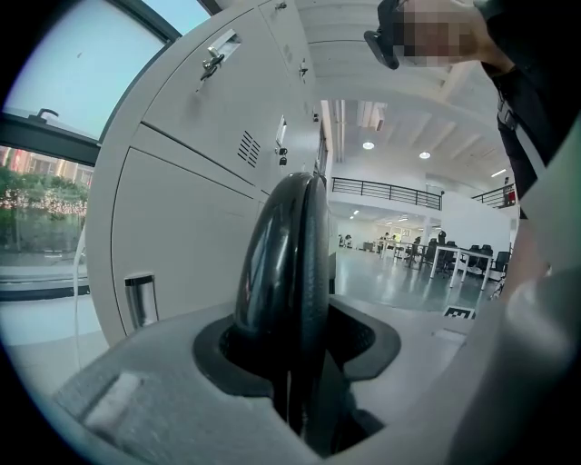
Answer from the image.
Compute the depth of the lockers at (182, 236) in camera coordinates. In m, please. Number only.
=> 0.17
